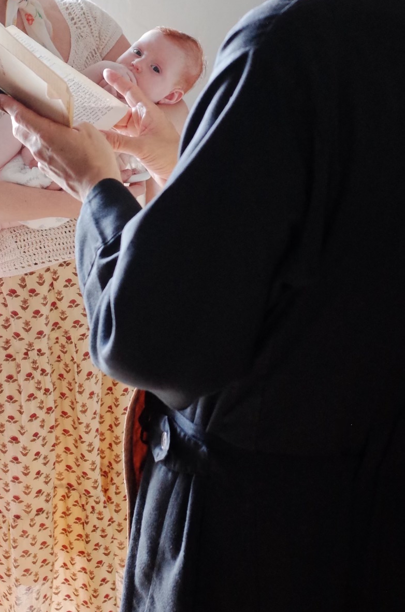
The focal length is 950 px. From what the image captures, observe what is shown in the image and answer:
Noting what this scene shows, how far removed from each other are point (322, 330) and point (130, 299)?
0.20 metres

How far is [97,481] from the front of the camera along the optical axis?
196 centimetres

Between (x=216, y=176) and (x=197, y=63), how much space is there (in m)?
0.96

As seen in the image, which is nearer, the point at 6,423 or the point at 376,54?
the point at 376,54

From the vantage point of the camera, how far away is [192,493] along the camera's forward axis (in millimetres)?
1088

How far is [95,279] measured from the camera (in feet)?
3.15

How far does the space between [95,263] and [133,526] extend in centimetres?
41

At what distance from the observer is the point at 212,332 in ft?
2.91

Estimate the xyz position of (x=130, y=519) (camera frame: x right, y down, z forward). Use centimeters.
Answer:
(-9, 27, 124)

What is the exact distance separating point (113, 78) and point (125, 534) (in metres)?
0.99

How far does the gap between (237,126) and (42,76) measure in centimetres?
36

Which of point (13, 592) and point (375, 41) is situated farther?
point (13, 592)

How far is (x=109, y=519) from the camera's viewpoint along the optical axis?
200 cm

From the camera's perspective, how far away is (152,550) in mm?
1165

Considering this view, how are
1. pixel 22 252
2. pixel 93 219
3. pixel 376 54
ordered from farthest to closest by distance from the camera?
1. pixel 22 252
2. pixel 93 219
3. pixel 376 54

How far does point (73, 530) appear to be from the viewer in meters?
2.00

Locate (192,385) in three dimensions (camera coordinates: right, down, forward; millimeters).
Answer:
(-10, 75, 923)

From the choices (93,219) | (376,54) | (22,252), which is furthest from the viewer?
(22,252)

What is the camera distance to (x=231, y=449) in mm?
1059

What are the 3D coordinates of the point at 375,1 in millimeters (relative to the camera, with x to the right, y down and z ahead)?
(161, -282, 864)

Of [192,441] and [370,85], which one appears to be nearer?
[370,85]

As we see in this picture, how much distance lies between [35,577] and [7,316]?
534 mm

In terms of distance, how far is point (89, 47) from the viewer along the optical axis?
180 centimetres
